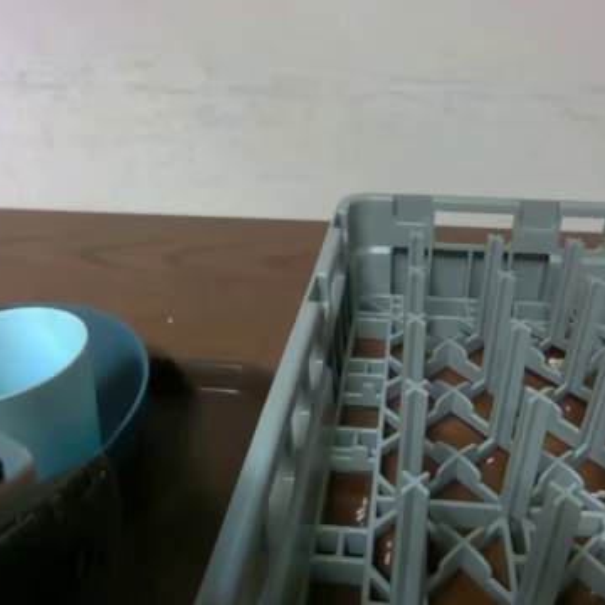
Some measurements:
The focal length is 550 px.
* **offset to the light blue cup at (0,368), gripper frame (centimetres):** left by 19.5, down by 7.9, forward by 16.9
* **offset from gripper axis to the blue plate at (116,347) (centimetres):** left by 16.0, down by 9.6
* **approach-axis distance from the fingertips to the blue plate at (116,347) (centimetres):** 22.3
